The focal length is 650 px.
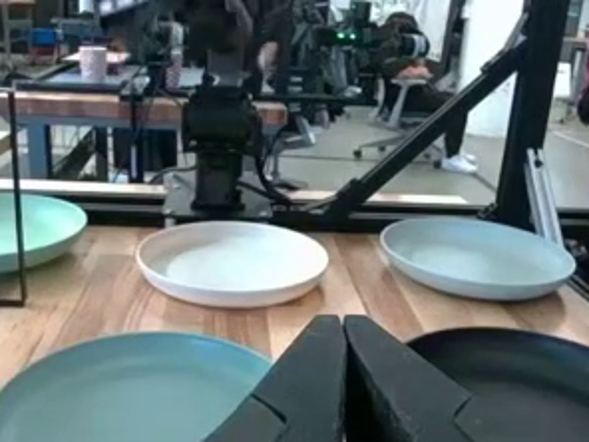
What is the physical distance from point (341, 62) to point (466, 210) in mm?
1878

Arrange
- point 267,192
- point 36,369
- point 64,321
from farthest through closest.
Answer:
1. point 267,192
2. point 64,321
3. point 36,369

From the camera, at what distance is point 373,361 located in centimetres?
8.5

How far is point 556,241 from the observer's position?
2.374 feet

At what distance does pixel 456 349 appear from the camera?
48.6cm

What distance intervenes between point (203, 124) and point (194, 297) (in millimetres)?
228

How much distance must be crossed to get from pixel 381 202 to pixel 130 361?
452 millimetres

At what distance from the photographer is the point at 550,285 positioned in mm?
604

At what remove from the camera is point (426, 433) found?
2.59 inches

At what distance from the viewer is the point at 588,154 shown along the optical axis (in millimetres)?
3948

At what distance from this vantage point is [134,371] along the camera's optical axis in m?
0.455

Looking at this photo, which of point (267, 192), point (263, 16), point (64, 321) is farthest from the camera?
point (267, 192)

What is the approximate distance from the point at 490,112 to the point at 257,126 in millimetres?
347

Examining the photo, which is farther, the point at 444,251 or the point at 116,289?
the point at 444,251

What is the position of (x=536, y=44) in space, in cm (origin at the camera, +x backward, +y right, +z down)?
(-75.3, 28.1, -20.5)

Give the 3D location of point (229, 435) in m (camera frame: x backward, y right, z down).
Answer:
(-0.065, -0.007, 0.022)

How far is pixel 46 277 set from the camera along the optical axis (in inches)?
23.71

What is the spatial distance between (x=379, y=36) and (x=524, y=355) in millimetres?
2361

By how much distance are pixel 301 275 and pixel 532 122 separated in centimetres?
36.3

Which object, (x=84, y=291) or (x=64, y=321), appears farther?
(x=84, y=291)

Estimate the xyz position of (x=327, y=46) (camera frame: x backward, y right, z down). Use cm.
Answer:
(-257.6, 13.0, -69.1)

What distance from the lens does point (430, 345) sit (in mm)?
483
